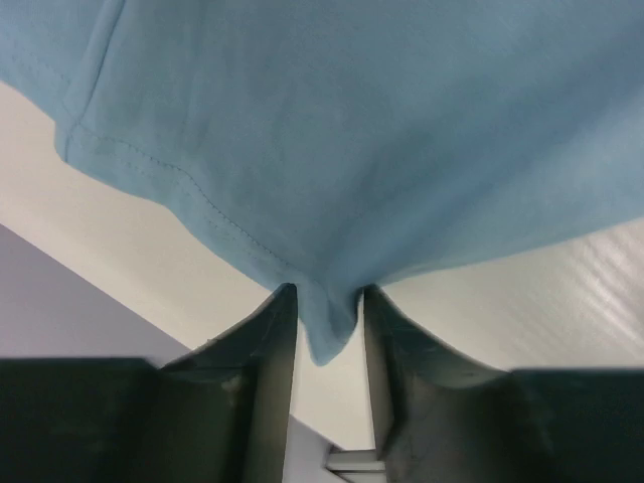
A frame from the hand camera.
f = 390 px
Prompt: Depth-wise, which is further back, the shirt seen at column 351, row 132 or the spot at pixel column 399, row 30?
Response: The shirt seen at column 351, row 132 sits farther back.

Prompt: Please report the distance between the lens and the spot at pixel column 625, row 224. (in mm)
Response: Its depth is about 107 millimeters.

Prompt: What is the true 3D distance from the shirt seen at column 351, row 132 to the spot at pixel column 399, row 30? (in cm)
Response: They're about 3.2 centimeters apart.

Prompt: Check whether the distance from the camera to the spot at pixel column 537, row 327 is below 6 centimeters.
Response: No

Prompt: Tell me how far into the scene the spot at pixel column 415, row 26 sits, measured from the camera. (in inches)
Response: 3.8 inches or so.

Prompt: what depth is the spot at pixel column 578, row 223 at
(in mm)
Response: The camera is 111 millimeters from the spot at pixel column 578, row 223.

